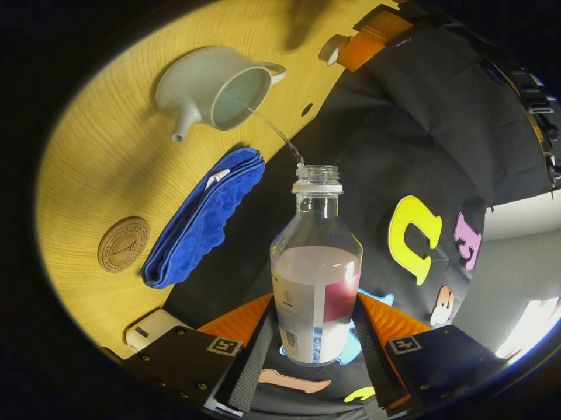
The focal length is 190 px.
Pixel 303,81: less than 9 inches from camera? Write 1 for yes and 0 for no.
0
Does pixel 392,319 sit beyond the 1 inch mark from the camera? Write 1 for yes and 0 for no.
1
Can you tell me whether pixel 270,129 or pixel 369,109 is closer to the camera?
Pixel 270,129.
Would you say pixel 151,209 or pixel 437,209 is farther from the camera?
Pixel 437,209.
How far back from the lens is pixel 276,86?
10.1 inches.
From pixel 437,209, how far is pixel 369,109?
22.9 inches.
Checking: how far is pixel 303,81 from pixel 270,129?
5.9 inches.
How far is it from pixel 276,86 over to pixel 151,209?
11.2 inches.
